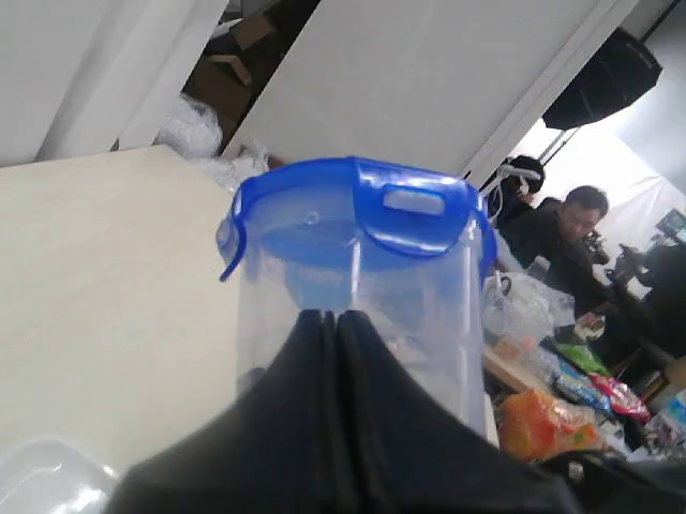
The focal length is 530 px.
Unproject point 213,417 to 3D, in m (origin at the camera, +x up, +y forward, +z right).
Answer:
(-0.158, 0.457, -0.109)

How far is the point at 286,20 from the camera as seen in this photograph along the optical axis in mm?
2615

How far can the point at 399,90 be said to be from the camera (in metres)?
2.264

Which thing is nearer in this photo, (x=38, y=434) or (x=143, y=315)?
(x=38, y=434)

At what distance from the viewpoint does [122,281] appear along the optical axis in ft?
1.741

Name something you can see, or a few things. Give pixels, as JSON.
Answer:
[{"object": "blue lid", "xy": [355, 203]}]

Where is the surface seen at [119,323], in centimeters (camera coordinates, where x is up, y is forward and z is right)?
(-8.2, 47.9, -20.0)

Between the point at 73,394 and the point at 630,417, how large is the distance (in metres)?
1.095

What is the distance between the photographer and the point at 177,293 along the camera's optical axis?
1.870 ft

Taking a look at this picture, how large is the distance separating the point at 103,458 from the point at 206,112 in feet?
4.631

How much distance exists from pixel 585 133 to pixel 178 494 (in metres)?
4.014

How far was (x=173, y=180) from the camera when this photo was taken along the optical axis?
31.22 inches

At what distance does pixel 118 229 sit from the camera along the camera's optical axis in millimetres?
600

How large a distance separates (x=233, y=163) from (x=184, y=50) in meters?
0.785

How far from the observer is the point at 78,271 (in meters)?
0.504

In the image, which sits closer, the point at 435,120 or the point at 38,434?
the point at 38,434

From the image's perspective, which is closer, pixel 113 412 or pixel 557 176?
pixel 113 412

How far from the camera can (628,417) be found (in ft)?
3.610
